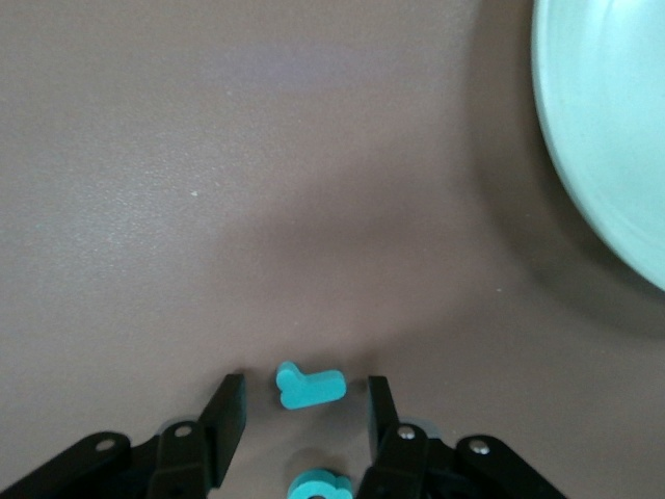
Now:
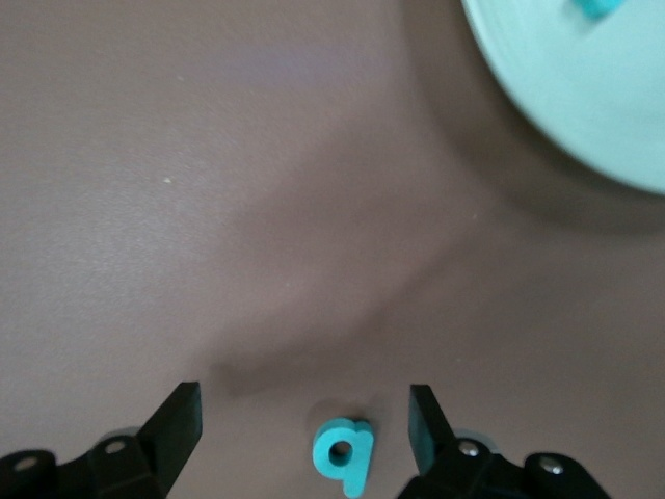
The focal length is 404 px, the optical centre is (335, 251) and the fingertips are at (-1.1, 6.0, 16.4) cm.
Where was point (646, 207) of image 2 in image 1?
out of view
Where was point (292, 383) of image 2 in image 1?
[279, 423]
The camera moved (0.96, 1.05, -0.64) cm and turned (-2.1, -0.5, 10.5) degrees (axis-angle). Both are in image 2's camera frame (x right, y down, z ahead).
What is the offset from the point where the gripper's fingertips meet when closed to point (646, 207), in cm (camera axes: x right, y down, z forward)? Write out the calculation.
Match in image 1: out of view, so can't triangulate
Depth: about 16.8 cm
Right of the camera: about 13.2 cm
Down from the camera: about -1.8 cm
Offset = (right, down, depth) - fingertips = (13.2, -1.8, 16.8) - (-1.1, 6.0, 16.4) = (14.3, -7.8, 0.4) cm
Between the fingers? no
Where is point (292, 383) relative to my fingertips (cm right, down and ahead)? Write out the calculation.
Match in image 1: (279, 423)
Lens distortion: small
Without the rotation = (279, 423) rotated by (2.1, 0.5, -10.5) degrees = (314, 413)
Shift in y = 413 - 383 = 30 px
Pixels from centre = 413 - 251 = 162 px
Depth = (focal length * move down - pixels from centre * move ahead) / shift = (404 * 1.05 - 162 * (-0.64)) / 30 = (424.2 - (-103.68)) / 30 = 527.88 / 30 = 17.6 cm
Right of the camera = (x - centre x) * depth / focal length = (292 - 335) * 17.6 / 404 = -1.9 cm
Down from the camera = (y - centre y) * depth / focal length = (383 - 251) * 17.6 / 404 = 5.8 cm
Offset = (right, down, depth) - fingertips = (-1.9, 5.8, 17.6) - (-1.1, 6.0, 16.4) = (-0.8, -0.2, 1.2) cm
Between the fingers? maybe
